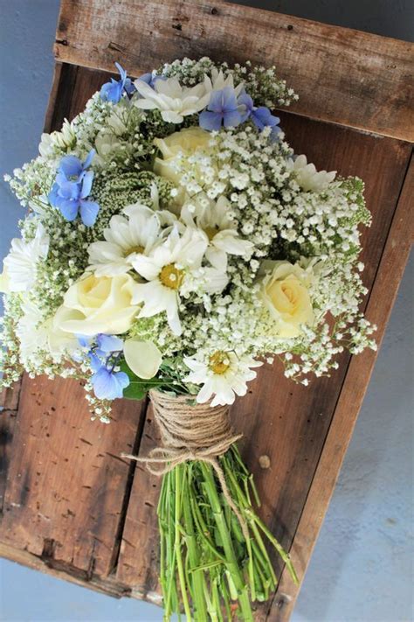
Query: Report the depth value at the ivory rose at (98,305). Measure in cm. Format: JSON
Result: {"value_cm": 63.6}
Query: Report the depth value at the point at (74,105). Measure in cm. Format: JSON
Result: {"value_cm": 86.9}
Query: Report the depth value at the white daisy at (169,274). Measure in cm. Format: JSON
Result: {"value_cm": 63.9}
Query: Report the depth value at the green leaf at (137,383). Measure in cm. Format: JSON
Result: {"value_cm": 76.5}
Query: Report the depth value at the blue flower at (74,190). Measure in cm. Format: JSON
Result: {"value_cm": 65.4}
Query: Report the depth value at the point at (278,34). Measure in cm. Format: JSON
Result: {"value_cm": 81.6}
